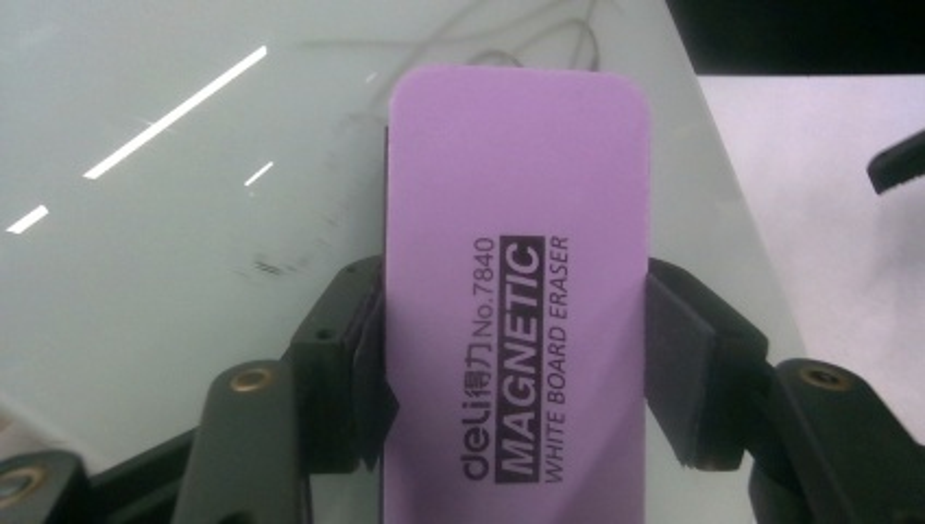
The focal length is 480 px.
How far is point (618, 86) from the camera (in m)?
0.08
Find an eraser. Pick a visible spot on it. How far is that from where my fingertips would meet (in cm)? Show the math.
Where the fingertips would meet: pixel (503, 293), depth ≈ 11.4 cm
Eraser: pixel (518, 206), depth ≈ 8.0 cm
Forward = object depth − fingertip depth = 8.0 − 11.4 = -3.4 cm
Right of the fingertips ≈ 0.0 cm
Down from the fingertips ≈ -1.7 cm
Straight-line distance = √(forward² + right² + down²) = √((-3.4)² + 0.0² + (-1.7)²) = 3.8 cm
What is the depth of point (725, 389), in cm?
6.8
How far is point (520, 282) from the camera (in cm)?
8.0
